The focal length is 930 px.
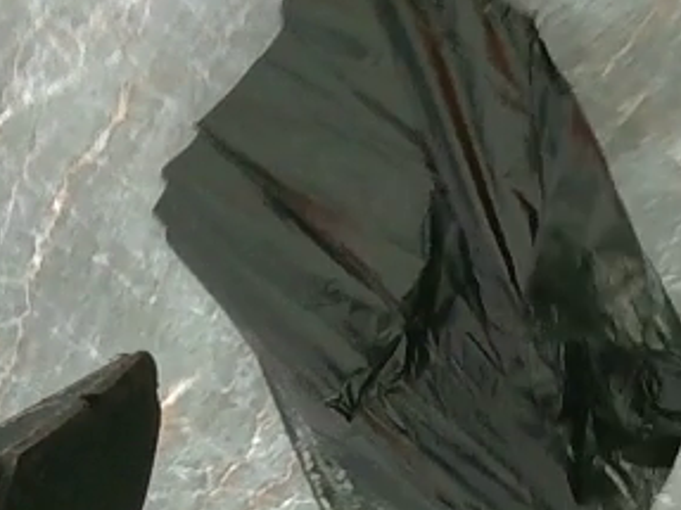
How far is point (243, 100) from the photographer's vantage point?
0.195 m

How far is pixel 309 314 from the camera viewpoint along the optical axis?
180mm

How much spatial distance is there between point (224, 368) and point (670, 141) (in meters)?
0.116

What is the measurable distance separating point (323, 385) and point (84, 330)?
88 millimetres

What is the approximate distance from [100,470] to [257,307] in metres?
0.064

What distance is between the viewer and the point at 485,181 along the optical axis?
0.169m

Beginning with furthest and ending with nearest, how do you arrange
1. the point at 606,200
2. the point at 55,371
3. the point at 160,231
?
the point at 55,371 → the point at 160,231 → the point at 606,200

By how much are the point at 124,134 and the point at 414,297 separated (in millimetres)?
89

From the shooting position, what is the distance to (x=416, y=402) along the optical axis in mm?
171

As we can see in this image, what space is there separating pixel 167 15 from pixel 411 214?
7.8 centimetres

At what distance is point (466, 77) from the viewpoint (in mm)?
174

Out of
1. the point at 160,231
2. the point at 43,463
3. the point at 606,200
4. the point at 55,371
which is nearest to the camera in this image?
the point at 43,463

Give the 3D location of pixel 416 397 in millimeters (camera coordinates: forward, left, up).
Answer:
(171, -14, -26)

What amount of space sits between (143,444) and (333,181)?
63 millimetres

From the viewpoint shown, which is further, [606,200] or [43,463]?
[606,200]

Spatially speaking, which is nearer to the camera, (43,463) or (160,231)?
(43,463)

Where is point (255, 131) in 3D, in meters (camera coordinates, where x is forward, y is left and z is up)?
(0.192, 0.017, 0.025)

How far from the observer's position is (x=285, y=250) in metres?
0.184

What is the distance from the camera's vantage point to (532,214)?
0.165m

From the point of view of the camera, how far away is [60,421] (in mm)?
116

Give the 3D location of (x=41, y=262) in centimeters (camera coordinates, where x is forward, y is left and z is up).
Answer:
(24.1, 7.4, -0.2)

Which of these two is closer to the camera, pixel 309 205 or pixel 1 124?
pixel 309 205

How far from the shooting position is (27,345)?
0.816ft
